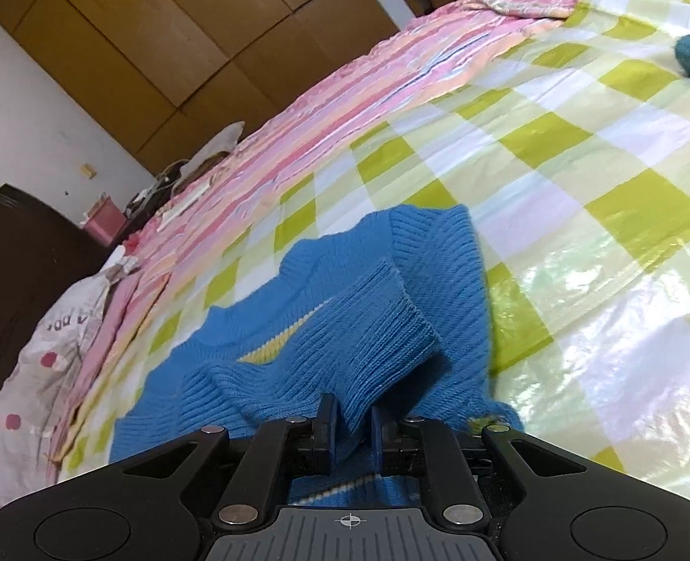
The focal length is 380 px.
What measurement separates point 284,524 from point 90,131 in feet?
8.066

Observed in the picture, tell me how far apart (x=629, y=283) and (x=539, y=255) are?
5.1 centimetres

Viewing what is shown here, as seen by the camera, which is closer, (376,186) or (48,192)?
(376,186)

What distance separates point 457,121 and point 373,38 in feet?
6.373

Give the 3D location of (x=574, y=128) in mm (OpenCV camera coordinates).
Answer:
(160, -110, 221)

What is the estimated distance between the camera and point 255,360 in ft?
0.853

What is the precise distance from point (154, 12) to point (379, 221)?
2204 millimetres

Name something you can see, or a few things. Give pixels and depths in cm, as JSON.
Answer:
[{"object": "blue sweater", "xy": [331, 324], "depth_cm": 16.9}]

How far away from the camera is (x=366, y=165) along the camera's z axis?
368 mm

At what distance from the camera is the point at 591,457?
0.107 m

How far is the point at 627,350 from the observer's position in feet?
0.401

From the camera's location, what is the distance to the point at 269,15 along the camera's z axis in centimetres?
168.1

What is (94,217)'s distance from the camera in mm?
1303

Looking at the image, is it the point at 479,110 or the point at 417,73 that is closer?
the point at 479,110

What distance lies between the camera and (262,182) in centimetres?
63.3

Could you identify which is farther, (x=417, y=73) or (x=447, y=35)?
(x=447, y=35)

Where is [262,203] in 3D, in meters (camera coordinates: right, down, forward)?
(-0.118, -0.112, 0.535)

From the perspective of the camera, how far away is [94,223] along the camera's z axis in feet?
4.246
